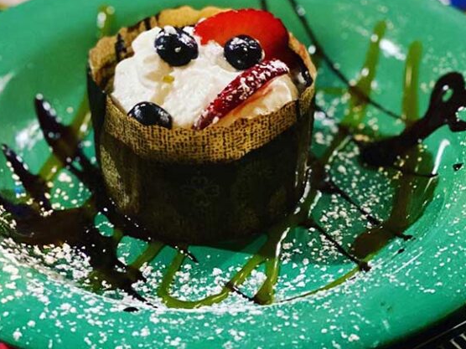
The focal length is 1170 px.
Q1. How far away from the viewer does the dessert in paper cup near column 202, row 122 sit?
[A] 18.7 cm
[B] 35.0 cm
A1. B

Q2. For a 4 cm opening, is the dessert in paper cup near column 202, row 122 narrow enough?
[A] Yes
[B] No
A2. B

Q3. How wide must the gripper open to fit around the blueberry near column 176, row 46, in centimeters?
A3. 1.4 cm.

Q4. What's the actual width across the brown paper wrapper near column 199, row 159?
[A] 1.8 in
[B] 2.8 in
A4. B

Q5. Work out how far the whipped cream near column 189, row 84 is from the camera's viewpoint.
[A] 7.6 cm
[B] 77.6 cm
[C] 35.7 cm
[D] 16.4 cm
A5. C

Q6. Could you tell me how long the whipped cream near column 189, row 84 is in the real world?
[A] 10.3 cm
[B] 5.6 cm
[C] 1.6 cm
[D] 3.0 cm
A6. B

